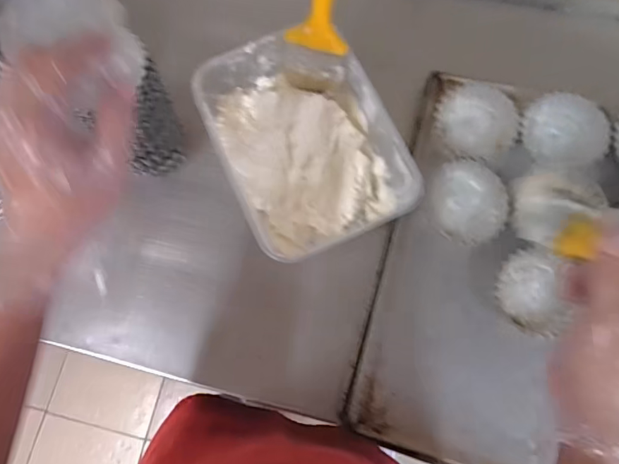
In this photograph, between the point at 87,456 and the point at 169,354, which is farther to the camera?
the point at 87,456

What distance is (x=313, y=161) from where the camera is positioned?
0.59m

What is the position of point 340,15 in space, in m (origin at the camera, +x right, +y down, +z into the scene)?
(0.050, -0.349, 0.759)

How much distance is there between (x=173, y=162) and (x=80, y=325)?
22.9cm

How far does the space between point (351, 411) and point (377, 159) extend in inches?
11.72

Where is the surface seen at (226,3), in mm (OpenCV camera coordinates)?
(-135, -373, 765)

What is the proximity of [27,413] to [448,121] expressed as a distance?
1386mm

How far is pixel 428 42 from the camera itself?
0.76m

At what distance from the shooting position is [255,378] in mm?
551

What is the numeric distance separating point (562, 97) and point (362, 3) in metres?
0.33

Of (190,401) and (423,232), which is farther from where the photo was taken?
(190,401)

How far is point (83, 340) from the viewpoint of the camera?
0.56 metres

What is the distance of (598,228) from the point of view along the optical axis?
356 millimetres

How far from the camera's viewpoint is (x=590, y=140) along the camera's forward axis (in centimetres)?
57.4

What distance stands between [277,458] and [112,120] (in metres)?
0.33

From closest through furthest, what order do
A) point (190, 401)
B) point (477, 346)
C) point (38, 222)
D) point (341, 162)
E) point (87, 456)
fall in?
point (38, 222)
point (477, 346)
point (341, 162)
point (190, 401)
point (87, 456)

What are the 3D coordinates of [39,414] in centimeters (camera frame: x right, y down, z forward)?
(-77.8, 52.4, 134.4)

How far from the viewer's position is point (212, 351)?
1.887ft

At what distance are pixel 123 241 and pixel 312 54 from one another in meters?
0.32

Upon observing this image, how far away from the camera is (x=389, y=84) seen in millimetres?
807

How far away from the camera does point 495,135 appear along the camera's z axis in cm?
60.6

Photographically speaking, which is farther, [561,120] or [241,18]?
[241,18]

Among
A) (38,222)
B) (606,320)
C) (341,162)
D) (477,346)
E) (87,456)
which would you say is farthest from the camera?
(87,456)
